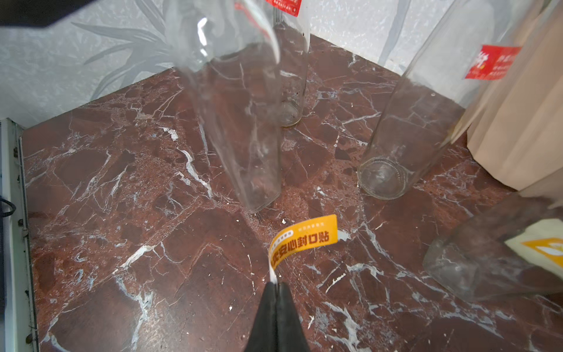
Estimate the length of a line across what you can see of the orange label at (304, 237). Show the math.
Actual size ≈ 4.6 cm
Edge pixels: (268, 254), (337, 223)
Size in the image = √((337 - 268)² + (254 - 223)²) = 76 px
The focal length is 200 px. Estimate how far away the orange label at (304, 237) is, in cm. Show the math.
Depth = focal length × actual size / size in the image = 200 × 4.6 / 76 = 12.1 cm
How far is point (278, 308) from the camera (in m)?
0.07
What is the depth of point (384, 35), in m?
0.46
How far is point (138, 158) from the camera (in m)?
0.35
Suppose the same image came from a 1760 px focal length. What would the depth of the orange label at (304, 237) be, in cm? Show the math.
Depth = focal length × actual size / size in the image = 1760 × 4.6 / 76 = 106.5 cm
